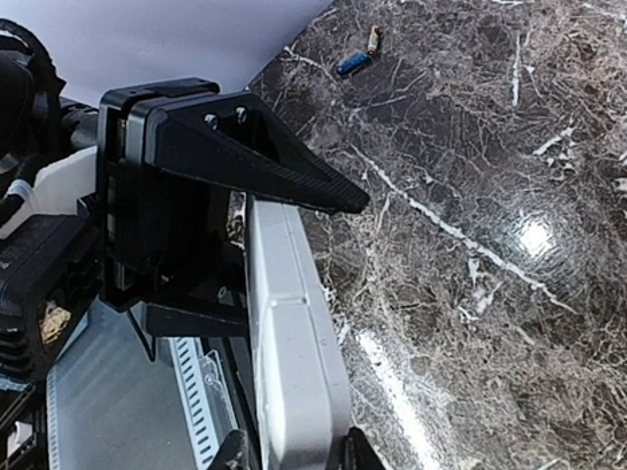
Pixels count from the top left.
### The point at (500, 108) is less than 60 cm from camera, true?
Yep.

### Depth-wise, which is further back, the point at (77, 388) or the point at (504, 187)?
The point at (77, 388).

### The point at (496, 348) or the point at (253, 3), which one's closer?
The point at (496, 348).

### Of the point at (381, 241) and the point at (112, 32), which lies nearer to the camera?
The point at (381, 241).

